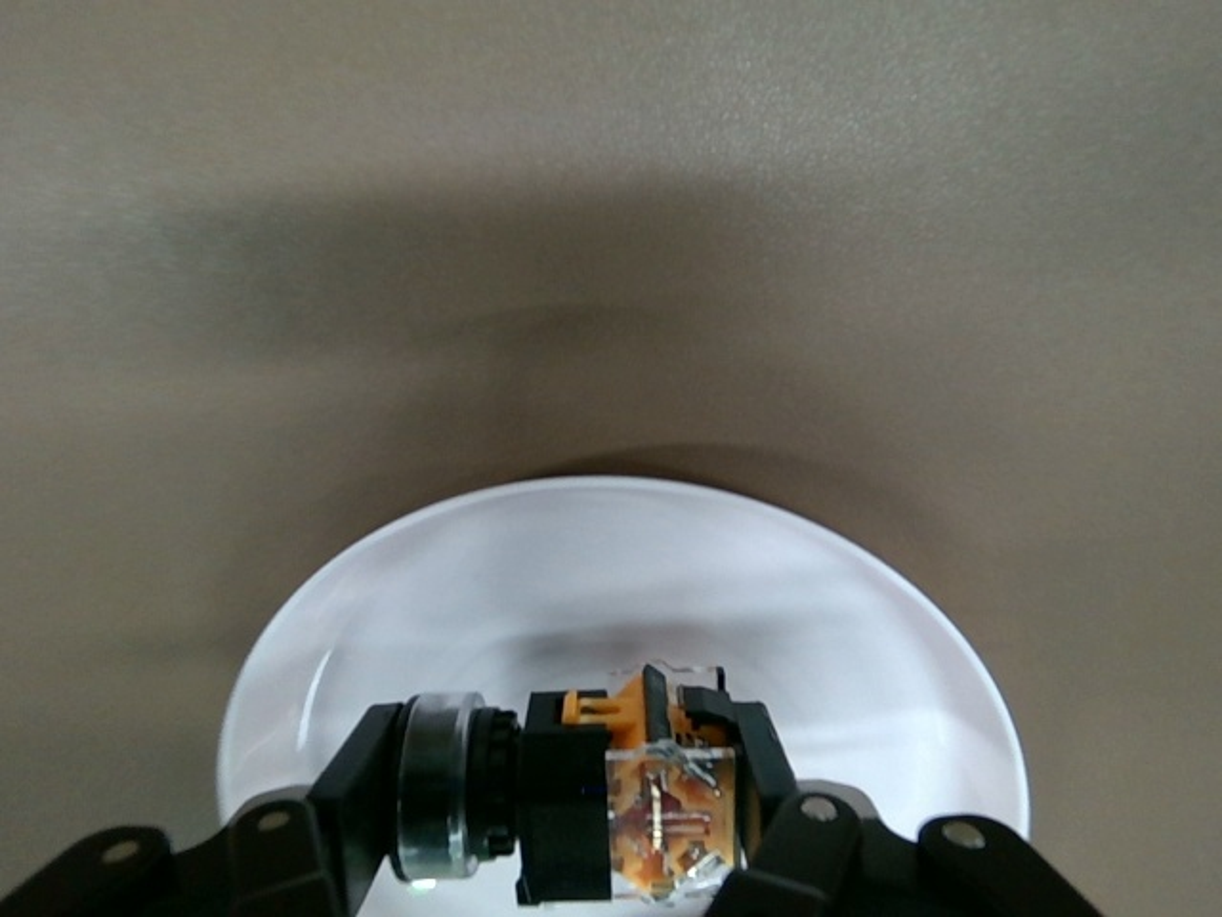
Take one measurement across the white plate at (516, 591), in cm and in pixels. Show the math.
Physical size ≈ 14.4 cm
Edges: (255, 644), (981, 662)
Size in the image = sqrt((981 - 255)^2 + (662 - 644)^2) = 726 px
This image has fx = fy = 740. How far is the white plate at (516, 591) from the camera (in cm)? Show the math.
Distance = focal length * physical size / size in the image = 740 * 14.4 / 726 = 14.7 cm
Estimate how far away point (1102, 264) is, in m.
0.13
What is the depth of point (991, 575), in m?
0.15
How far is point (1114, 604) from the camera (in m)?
0.15
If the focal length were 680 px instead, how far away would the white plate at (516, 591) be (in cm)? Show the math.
Distance = focal length * physical size / size in the image = 680 * 14.4 / 726 = 13.5 cm
